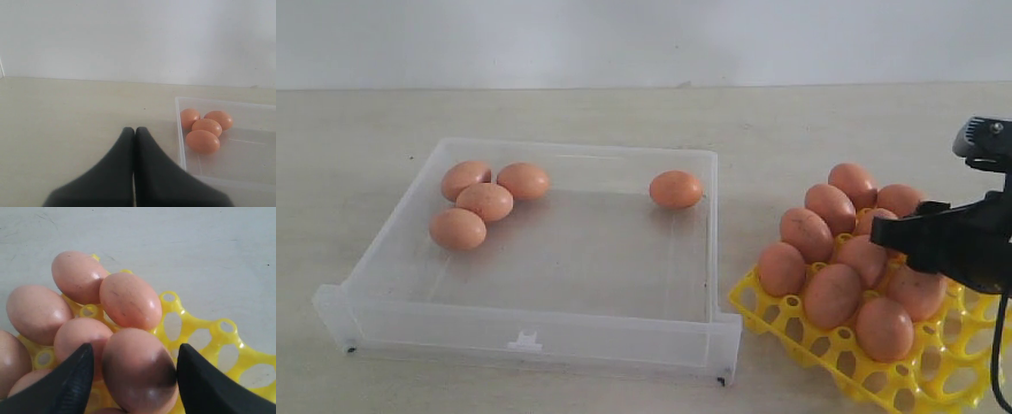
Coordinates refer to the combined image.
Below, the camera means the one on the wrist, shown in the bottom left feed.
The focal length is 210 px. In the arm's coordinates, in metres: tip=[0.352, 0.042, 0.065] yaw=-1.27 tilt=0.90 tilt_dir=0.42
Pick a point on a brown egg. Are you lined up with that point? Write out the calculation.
Brown egg: pixel (138, 372)
Spot straight below the gripper: (136, 357)
Gap right in the picture ~ 0.002 m
Gap up in the picture ~ -0.010 m
Picture right, in the arm's axes = (cos(yaw), sin(yaw)) = (cos(-1.27), sin(-1.27)) = (0.296, -0.955)
Picture up, in the arm's axes = (-sin(yaw), cos(yaw)) = (0.955, 0.296)
Move = gap right * picture right + gap up * picture up = 0.002 * (0.296, -0.955) + (-0.010) * (0.955, 0.296) = (-0.009, -0.005) m
Target = tip + move = (0.352, 0.042) + (-0.009, -0.005) = (0.343, 0.037) m
Distance to move = sqrt((-0.009)**2 + (-0.005)**2) = 0.010 m
Lined up (within 0.02 m)? 0.010 < 0.02, so yes
